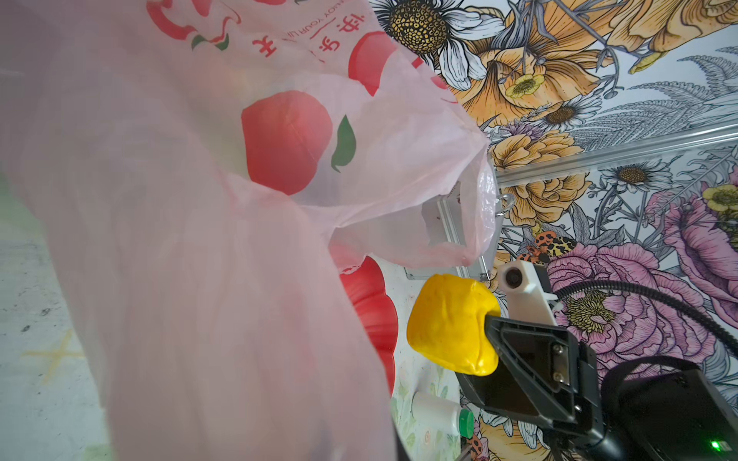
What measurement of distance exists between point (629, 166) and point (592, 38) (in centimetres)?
42.1

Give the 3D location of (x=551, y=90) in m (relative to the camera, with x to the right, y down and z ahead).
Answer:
(0.392, -0.250, 0.527)

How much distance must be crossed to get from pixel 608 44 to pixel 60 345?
76.7 cm

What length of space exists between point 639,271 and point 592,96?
40.1 cm

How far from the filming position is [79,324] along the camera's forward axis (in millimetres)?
184

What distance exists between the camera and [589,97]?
53.4 cm

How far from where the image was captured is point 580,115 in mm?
583

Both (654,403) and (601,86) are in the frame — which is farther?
(601,86)

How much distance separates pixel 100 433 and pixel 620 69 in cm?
83.4

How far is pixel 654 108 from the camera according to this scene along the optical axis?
548mm

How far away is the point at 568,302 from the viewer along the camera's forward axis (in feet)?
2.210

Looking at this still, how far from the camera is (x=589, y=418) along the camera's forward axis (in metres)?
0.186

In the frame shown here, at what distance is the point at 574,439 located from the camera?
20.1 centimetres

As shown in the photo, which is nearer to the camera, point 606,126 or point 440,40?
point 440,40

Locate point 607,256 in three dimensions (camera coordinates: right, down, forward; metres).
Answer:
(0.624, 0.080, 0.649)

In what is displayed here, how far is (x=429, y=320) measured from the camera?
0.680 ft

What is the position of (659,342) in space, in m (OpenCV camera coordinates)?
(0.652, 0.245, 0.562)

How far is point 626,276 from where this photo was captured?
0.620 m

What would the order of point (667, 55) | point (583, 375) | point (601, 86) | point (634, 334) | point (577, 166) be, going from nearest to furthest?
point (583, 375)
point (667, 55)
point (601, 86)
point (634, 334)
point (577, 166)

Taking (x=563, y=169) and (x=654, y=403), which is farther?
(x=563, y=169)

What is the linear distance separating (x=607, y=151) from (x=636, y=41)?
337mm

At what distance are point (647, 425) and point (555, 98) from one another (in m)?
0.551

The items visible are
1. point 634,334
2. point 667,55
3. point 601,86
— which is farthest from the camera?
point 634,334
